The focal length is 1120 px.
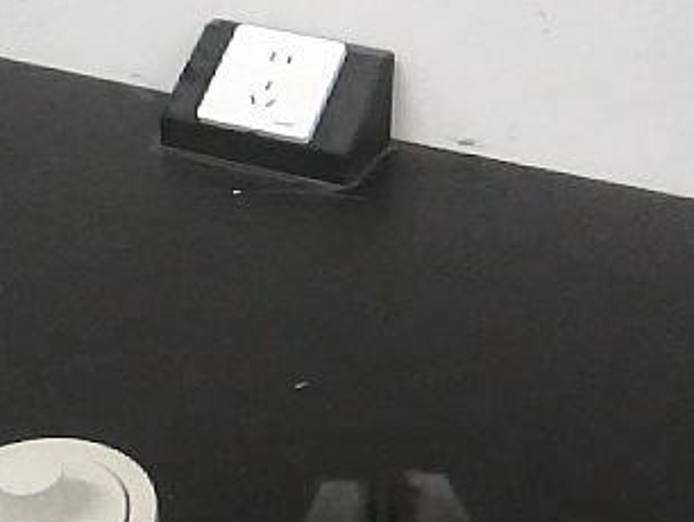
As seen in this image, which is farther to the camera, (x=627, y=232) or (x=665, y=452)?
(x=627, y=232)

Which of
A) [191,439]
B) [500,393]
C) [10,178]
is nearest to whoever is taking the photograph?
[191,439]

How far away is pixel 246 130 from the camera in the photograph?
78.6 centimetres

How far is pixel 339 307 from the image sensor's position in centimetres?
64.7

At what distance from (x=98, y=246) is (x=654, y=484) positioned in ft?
1.196

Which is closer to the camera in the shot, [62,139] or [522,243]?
[522,243]

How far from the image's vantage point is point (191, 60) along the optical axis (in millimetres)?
831

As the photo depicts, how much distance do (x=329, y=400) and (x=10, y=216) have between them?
0.911 feet

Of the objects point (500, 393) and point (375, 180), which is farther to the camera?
point (375, 180)

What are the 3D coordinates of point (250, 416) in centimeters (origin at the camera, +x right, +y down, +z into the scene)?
(-4.9, 7.8, 55.9)

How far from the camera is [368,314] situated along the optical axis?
641 mm

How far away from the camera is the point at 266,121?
0.785m

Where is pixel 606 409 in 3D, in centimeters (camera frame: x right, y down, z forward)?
(13.5, 7.7, 57.3)

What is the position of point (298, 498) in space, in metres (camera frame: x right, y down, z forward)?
(-0.022, 0.109, 0.509)

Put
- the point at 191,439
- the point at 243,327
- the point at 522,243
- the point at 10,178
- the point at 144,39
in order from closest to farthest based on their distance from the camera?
the point at 191,439 < the point at 243,327 < the point at 522,243 < the point at 10,178 < the point at 144,39

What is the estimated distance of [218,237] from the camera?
2.337ft

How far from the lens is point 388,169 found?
0.802m

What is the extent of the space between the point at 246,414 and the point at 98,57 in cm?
46.2

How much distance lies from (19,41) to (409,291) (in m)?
0.467

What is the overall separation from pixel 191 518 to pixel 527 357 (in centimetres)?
21.3

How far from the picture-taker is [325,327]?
0.629m

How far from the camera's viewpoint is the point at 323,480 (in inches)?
20.47

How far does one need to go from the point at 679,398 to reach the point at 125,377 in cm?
29.1
